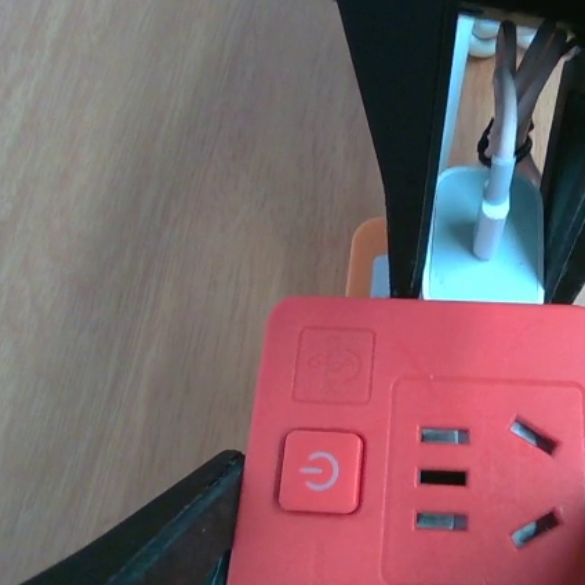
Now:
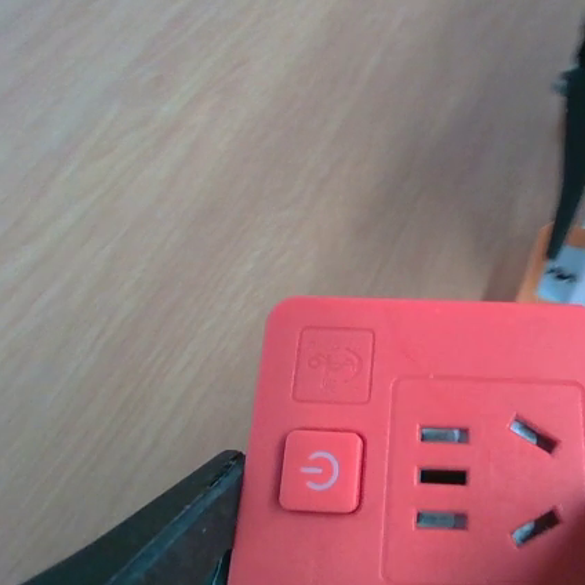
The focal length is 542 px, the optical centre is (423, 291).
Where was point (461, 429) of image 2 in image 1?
moved
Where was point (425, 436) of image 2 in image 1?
moved
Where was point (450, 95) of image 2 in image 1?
[191, 39]
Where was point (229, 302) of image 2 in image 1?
out of view
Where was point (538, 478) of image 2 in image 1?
moved
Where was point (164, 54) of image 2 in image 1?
out of view
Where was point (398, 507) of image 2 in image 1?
moved
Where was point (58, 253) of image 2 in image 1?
out of view
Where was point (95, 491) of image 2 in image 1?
out of view
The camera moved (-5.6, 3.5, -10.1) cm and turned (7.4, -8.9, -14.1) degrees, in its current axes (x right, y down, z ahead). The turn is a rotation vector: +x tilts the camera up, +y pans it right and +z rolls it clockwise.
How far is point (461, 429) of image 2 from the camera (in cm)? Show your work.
Match in image 1: it moved, so can't triangulate
Depth by eye ≈ 8.7 cm
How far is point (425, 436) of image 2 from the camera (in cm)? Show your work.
Match in image 1: it moved, so can't triangulate
Depth by eye ≈ 8.7 cm
